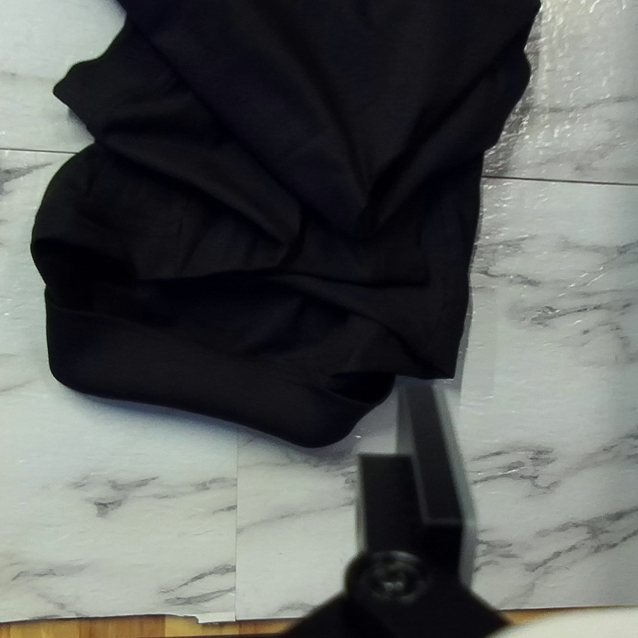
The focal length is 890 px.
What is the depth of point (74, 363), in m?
0.493
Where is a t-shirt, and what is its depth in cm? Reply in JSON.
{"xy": [291, 165], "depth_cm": 49.6}
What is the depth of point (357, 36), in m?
0.503
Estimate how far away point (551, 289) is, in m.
0.569
